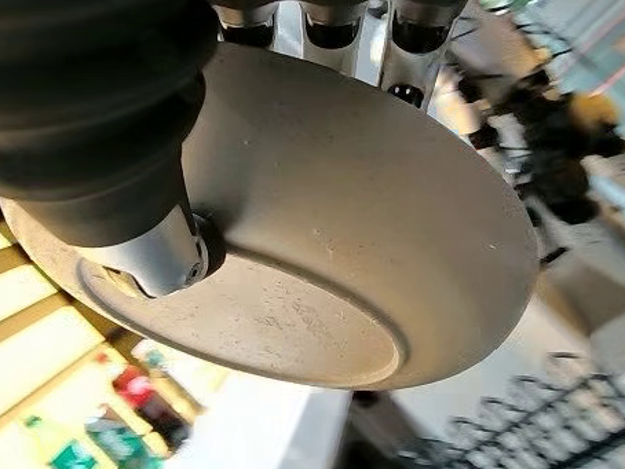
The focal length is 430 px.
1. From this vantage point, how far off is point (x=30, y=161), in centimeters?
Roughly 5.6 centimeters.
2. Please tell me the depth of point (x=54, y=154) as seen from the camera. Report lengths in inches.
Roughly 2.2 inches.
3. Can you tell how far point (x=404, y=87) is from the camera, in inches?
Roughly 5.2 inches.
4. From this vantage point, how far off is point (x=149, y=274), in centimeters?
Roughly 9.1 centimeters.
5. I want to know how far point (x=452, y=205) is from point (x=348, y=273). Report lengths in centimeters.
Roughly 2.9 centimeters.
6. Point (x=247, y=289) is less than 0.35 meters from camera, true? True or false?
True.
